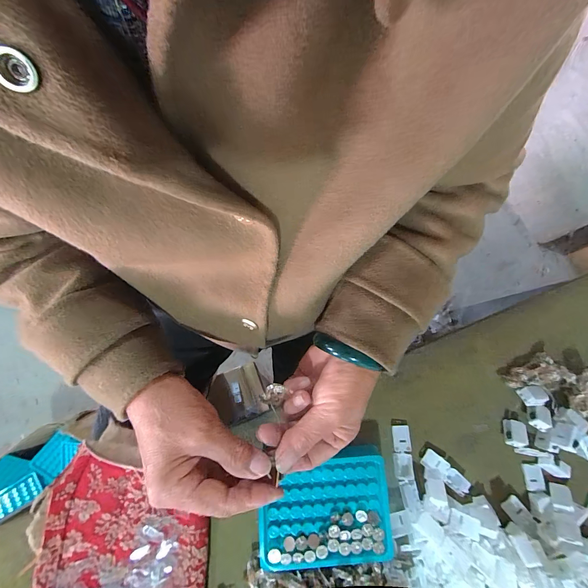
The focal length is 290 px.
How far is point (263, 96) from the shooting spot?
0.393ft

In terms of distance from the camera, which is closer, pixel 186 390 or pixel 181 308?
pixel 186 390

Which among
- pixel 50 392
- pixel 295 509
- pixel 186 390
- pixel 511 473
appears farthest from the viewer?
pixel 50 392

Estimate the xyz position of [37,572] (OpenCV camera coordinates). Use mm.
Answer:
(-245, 266, 280)

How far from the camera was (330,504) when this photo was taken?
29.3 cm

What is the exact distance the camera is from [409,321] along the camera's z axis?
0.25m

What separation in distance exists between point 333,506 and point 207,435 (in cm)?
17.2

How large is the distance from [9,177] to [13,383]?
1.28 m

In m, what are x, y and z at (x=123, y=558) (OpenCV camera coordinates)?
(-0.171, 0.265, 0.292)

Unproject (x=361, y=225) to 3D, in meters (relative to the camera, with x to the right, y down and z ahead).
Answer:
(0.042, -0.043, 0.180)

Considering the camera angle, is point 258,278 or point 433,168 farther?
point 258,278

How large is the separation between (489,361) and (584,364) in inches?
4.28

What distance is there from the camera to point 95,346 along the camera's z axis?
0.22 metres

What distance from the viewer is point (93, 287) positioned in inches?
9.74

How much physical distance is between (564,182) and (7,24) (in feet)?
4.08

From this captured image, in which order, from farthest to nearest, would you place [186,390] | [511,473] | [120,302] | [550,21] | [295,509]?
[511,473] → [295,509] → [120,302] → [186,390] → [550,21]

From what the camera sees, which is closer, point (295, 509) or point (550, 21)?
point (550, 21)

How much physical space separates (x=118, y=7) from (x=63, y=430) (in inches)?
34.37

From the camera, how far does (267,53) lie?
4.25 inches

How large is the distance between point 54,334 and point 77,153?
0.18 meters

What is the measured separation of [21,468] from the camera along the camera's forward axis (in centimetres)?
69.6

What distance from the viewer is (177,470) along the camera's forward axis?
0.658 ft

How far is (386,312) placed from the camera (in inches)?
9.45
